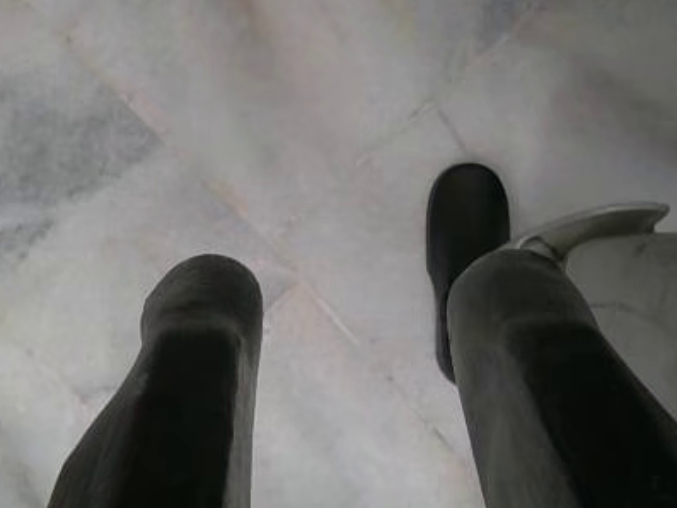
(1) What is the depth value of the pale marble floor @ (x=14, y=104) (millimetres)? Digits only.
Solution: 621
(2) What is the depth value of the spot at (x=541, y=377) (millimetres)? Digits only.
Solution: 72
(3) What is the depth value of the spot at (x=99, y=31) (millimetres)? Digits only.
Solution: 604
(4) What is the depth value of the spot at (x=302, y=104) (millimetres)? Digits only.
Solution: 596
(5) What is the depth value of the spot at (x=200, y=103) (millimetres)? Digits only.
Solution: 604
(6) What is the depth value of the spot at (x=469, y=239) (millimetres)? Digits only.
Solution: 579
